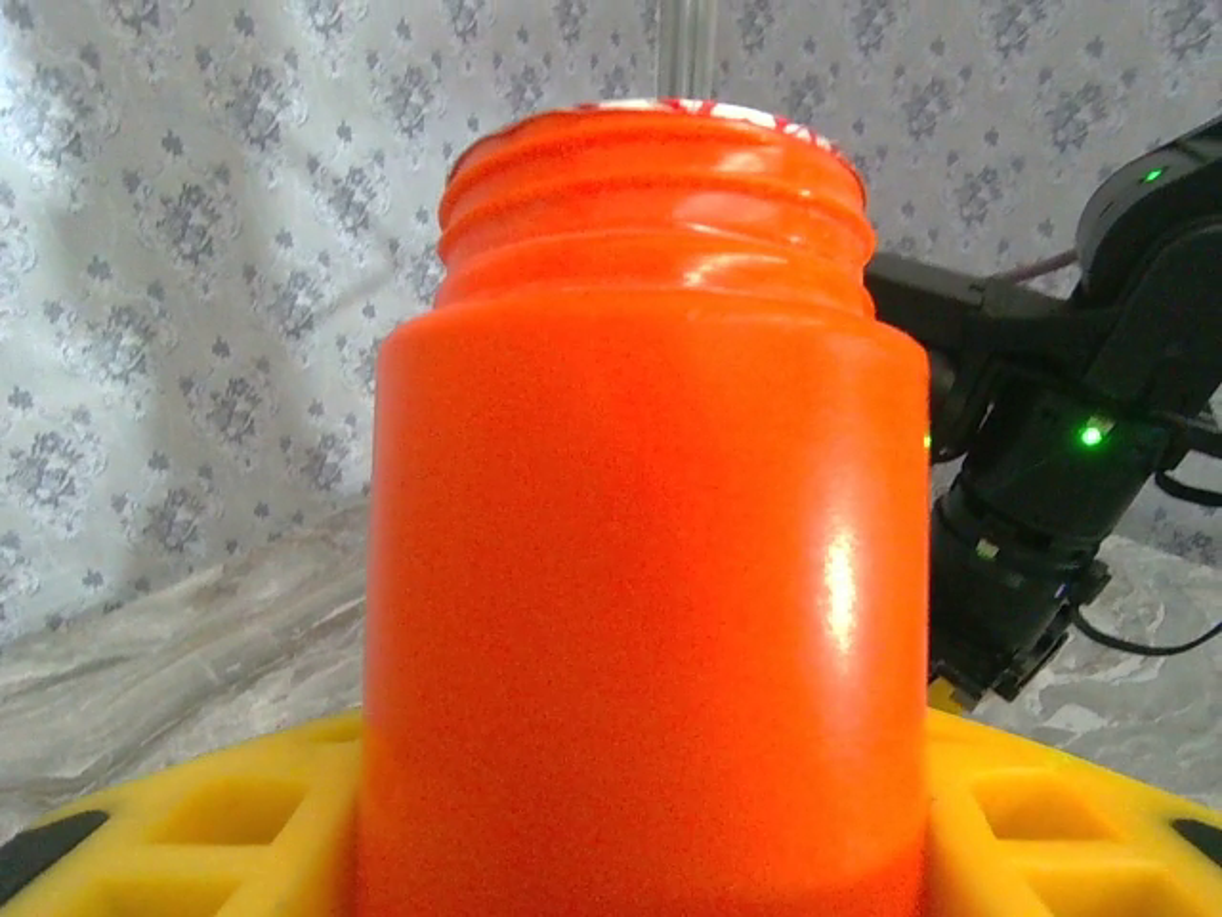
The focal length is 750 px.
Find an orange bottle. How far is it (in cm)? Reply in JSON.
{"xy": [646, 673], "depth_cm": 5.1}
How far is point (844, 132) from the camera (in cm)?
68.4
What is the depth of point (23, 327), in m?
0.423
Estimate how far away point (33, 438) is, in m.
0.442
